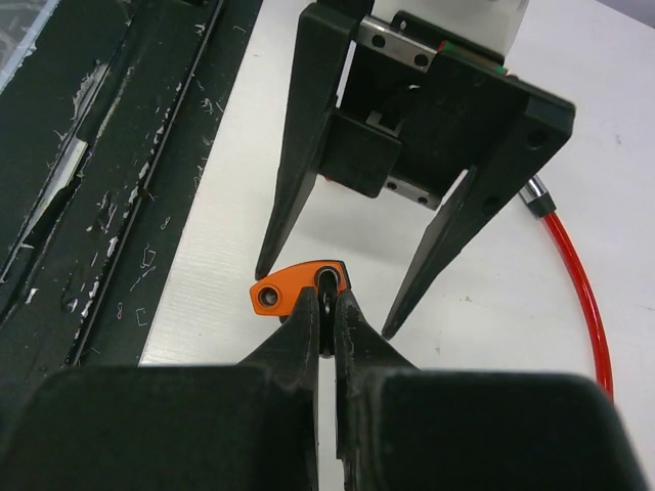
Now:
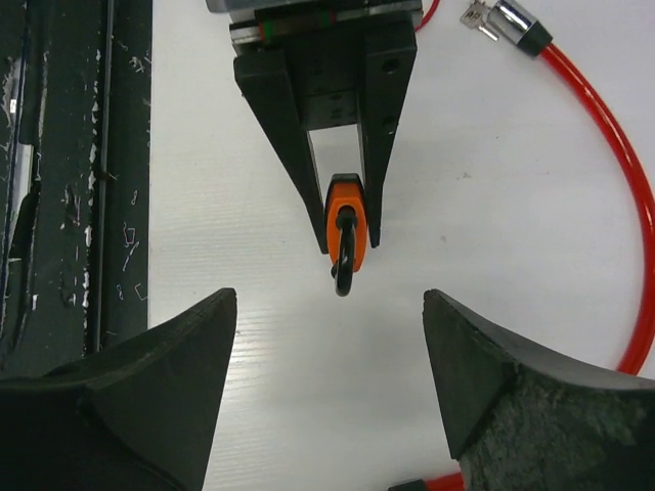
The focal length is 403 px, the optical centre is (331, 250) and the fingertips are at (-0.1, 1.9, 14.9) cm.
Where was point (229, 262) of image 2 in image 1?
[243, 315]
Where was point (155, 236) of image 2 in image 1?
[176, 267]
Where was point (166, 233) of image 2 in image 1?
[189, 268]
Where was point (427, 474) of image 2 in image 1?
out of view
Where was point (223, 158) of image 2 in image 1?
[264, 215]
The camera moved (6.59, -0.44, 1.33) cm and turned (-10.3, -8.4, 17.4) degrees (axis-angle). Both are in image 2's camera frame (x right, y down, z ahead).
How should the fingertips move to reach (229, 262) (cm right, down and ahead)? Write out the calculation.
In image 1: (243, 315)
Lens distortion: small
Without the rotation = (243, 315) rotated by (10.3, 8.4, -17.4) degrees = (315, 256)
Parallax in x = 315 − 229 = 86 px
Pixels from centre = 315 − 331 = -16 px
Depth = (focal length × move right − pixels from centre × move ahead) ÷ parallax = (403 × 6.59 − (-16) × 1.33) ÷ 86 = (2655.77 − (-21.28)) ÷ 86 = 2677.05 ÷ 86 = 31.1 cm
Right of the camera = (x − centre x) × depth ÷ focal length = (229 − 331) × 31.1 ÷ 403 = -7.9 cm
Down from the camera = (y − centre y) × depth ÷ focal length = (262 − 250) × 31.1 ÷ 403 = 0.9 cm
Offset = (right, down, depth) − fingertips = (-7.9, 0.9, 31.1) − (-0.1, 1.9, 14.9) = (-7.8, -1.0, 16.2) cm
Between the fingers? no
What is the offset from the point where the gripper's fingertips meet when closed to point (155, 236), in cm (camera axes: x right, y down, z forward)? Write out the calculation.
In image 1: (176, 267)
Lens distortion: small
Without the rotation = (176, 267) rotated by (10.3, 8.4, -17.4) degrees = (241, 231)
Parallax in x = 241 − 155 = 86 px
Pixels from centre = 241 − 331 = -90 px
Depth = (focal length × move right − pixels from centre × move ahead) ÷ parallax = (403 × 6.59 − (-90) × 1.33) ÷ 86 = (2655.77 − (-119.7)) ÷ 86 = 2775.47 ÷ 86 = 32.3 cm
Right of the camera ≈ -14.3 cm
Down from the camera ≈ -1.1 cm
Offset = (right, down, depth) − fingertips = (-14.3, -1.1, 32.3) − (-0.1, 1.9, 14.9) = (-14.2, -3.0, 17.4) cm
Between the fingers? no
